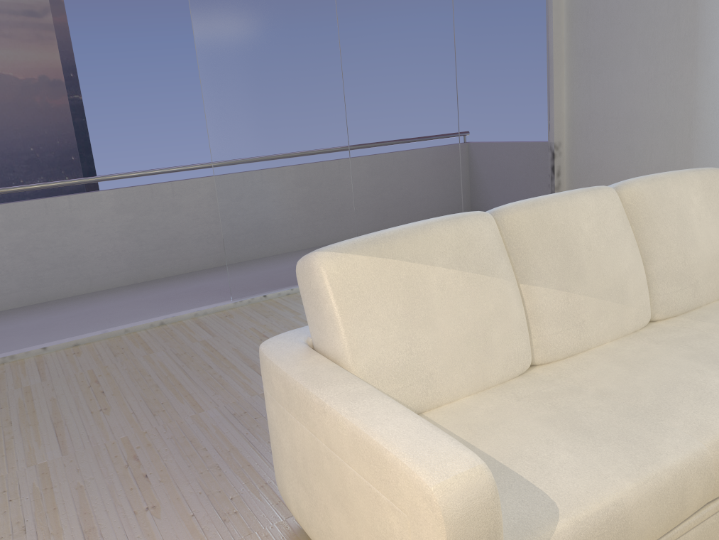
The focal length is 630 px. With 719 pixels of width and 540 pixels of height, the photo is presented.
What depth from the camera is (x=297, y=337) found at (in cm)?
179

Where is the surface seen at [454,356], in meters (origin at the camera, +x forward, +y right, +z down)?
(1.73, 0.26, 0.24)

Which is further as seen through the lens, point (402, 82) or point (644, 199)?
point (402, 82)

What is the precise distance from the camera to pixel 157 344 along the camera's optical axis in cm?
358

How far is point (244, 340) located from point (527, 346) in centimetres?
199

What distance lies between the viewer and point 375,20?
437 centimetres

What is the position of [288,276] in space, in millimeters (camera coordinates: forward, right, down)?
(4347, -490, 42)

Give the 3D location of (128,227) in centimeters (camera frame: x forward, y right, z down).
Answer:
(481, -176, -32)

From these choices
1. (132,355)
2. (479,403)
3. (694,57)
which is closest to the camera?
(479,403)

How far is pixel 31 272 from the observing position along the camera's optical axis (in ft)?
14.8

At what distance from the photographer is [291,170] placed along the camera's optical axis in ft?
13.9

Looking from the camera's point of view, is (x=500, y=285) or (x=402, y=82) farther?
(x=402, y=82)

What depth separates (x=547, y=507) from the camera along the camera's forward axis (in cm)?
127

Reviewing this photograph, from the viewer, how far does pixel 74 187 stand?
390 inches

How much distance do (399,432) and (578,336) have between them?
975 millimetres

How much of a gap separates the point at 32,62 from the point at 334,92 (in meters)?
6.91

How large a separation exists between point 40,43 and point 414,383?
9.72 meters

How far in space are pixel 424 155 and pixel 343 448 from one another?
12.1 ft

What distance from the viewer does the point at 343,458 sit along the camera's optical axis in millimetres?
1348

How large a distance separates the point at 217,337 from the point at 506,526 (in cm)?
262

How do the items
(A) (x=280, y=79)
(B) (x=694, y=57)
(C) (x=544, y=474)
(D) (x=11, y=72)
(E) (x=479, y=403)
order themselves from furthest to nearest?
(D) (x=11, y=72) > (B) (x=694, y=57) > (A) (x=280, y=79) > (E) (x=479, y=403) > (C) (x=544, y=474)

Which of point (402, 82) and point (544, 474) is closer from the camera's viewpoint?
point (544, 474)

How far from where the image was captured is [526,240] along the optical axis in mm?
1945
